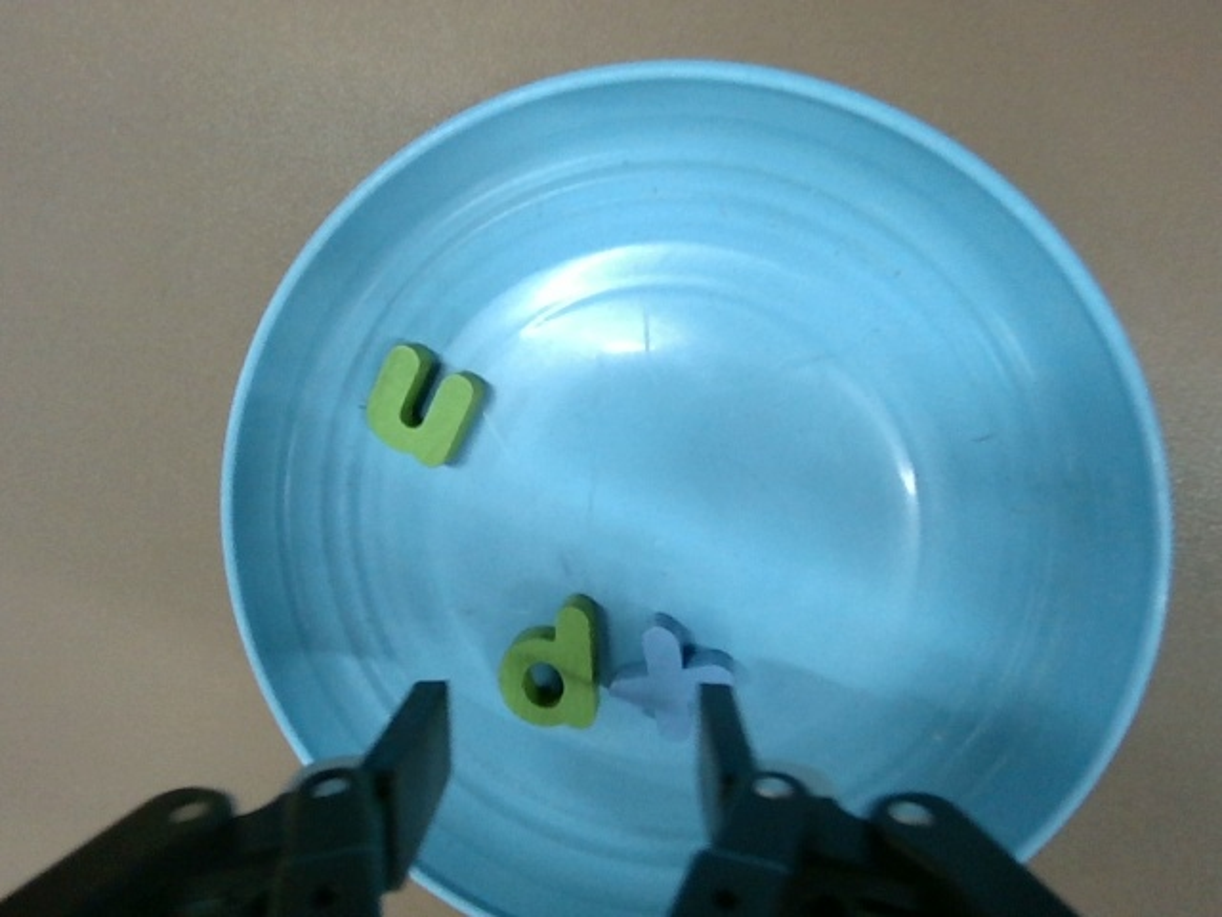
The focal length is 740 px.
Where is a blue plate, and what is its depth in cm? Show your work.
Position in the image: (860, 381)
Opposite edges: (225, 553), (1154, 412)
Size in pixels = √((1154 - 225)² + (553 - 412)²) = 940 px
True size ≈ 19.5 cm
Distance = focal length · true size / size in pixels = 740 · 19.5 / 940 = 15.4 cm
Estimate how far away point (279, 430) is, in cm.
17.2
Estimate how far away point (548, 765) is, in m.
0.189
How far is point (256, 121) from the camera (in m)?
0.179
